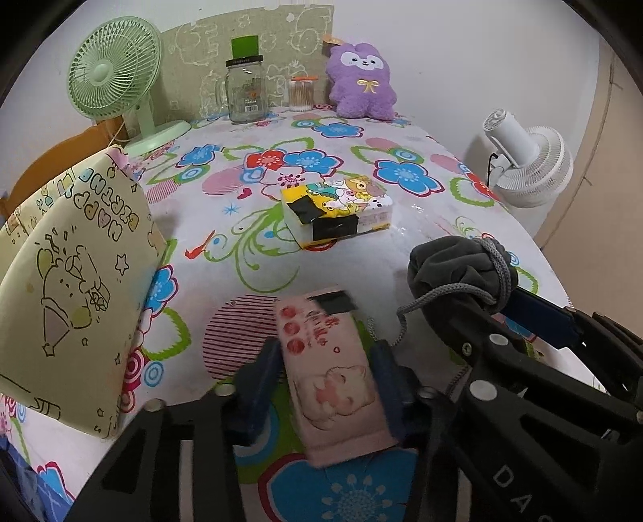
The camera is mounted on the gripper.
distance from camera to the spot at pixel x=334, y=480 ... 86 millimeters
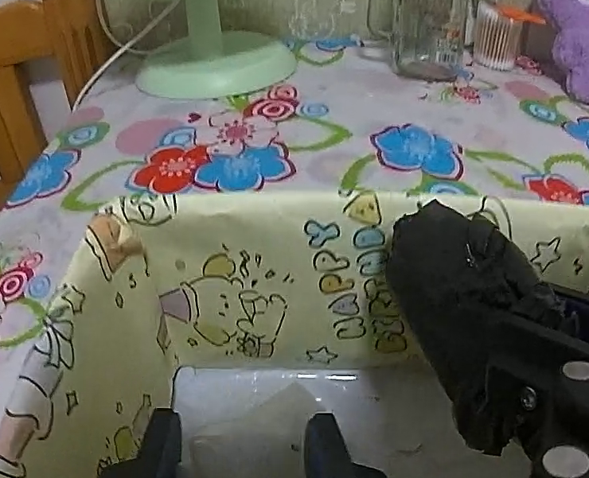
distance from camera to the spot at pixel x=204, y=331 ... 192 millimeters
